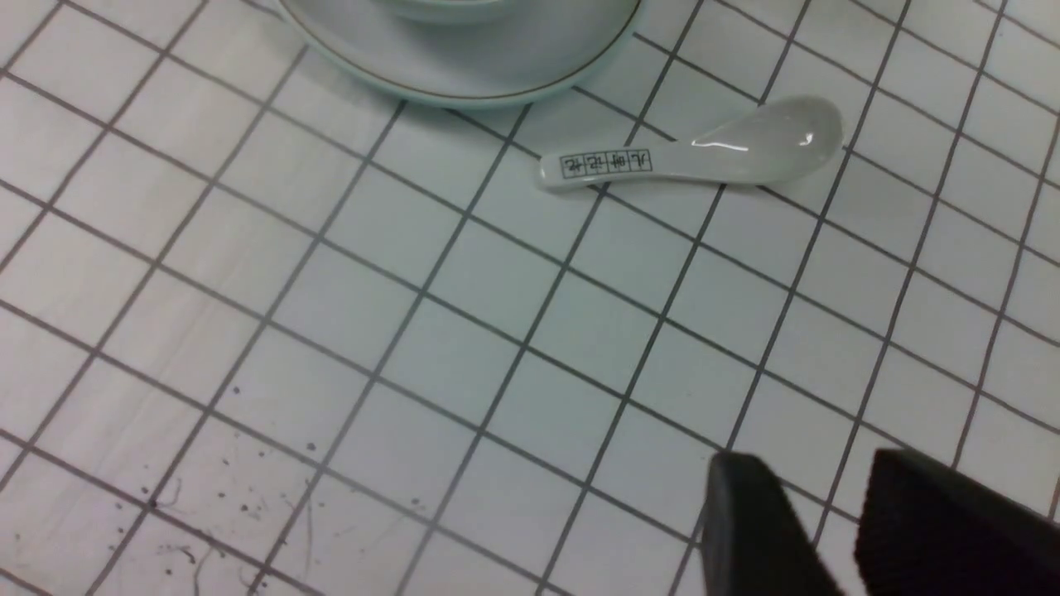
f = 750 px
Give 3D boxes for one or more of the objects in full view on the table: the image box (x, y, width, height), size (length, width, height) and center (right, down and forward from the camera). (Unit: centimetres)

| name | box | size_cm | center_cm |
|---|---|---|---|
| white ceramic spoon | [540, 96, 303, 94] | [13.1, 3.5, 2.8] | [7.1, -6.1, 33.3] |

